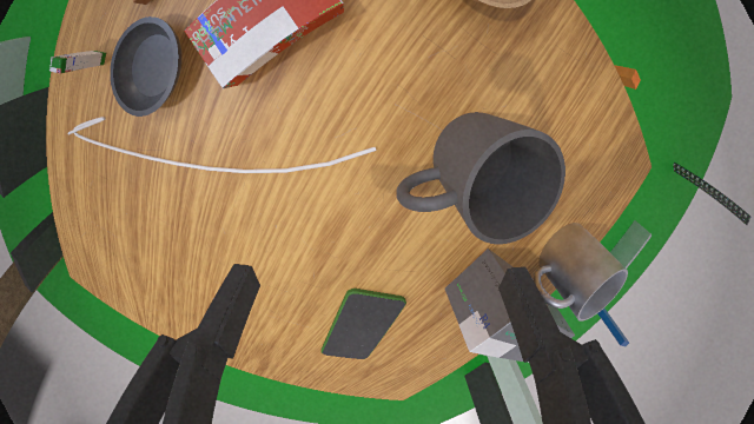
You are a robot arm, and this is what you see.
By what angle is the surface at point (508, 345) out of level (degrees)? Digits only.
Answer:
0
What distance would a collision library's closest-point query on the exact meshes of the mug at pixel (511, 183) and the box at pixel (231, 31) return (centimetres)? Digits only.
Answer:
11.9
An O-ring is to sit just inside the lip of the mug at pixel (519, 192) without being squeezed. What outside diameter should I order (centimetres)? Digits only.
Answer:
7.7
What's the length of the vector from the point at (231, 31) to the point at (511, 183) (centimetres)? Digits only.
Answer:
25.0
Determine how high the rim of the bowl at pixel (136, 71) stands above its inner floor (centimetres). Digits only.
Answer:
1.7
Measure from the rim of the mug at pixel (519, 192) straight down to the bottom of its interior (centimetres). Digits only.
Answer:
6.7
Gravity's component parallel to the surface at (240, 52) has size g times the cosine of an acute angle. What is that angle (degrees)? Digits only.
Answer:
90
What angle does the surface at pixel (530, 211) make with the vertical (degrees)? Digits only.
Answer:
2
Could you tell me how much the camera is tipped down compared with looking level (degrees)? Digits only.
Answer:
59
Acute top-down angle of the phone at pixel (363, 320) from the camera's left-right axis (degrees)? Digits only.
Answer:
69
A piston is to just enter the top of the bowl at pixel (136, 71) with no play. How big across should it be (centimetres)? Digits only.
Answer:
7.2
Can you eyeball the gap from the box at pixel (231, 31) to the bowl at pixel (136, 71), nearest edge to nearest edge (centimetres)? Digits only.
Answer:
1.2
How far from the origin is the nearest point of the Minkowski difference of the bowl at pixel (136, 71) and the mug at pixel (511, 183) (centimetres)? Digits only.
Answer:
19.0
